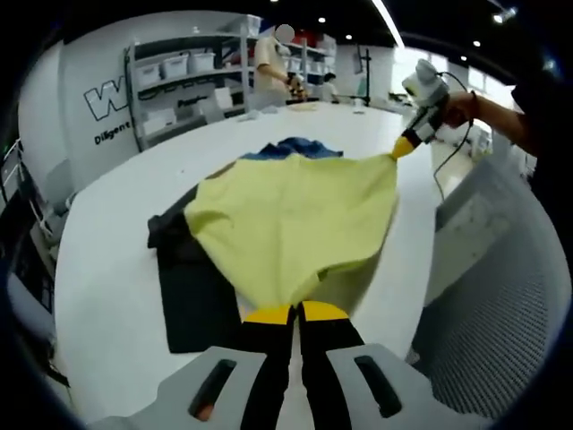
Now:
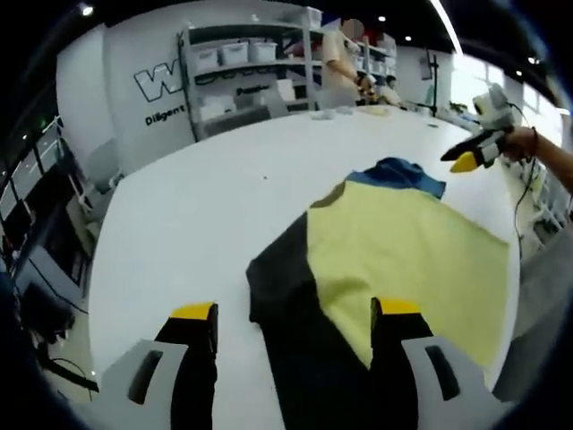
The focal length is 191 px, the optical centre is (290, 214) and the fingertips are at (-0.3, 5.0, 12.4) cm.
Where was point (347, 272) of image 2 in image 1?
[206, 208]
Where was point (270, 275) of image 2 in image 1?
[164, 222]
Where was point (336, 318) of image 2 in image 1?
[200, 240]
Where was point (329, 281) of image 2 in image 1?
[192, 215]
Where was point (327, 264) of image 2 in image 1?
[195, 206]
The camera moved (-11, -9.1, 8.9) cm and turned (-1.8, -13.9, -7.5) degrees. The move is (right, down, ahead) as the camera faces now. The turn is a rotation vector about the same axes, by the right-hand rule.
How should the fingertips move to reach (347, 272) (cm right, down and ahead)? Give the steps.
Same point in image 1: (206, 208)
Lens distortion: too large to triangulate
Depth ≈ 19.8 cm
Right of the camera ≈ 6.3 cm
Down from the camera ≈ 6.5 cm
From the fingertips = (right, down, depth) - fingertips = (6.3, 6.5, 19.8) - (-0.3, 5.0, 12.4) = (6.6, 1.5, 7.4) cm
Between the fingers? no
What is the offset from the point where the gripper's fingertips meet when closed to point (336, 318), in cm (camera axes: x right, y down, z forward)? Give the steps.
Same point in image 1: (200, 240)
Lens distortion: too large to triangulate
Depth ≈ 17.0 cm
Right of the camera ≈ 4.6 cm
Down from the camera ≈ 10.6 cm
From the fingertips = (right, down, depth) - fingertips = (4.6, 10.6, 17.0) - (-0.3, 5.0, 12.4) = (4.9, 5.6, 4.6) cm
Between the fingers? no
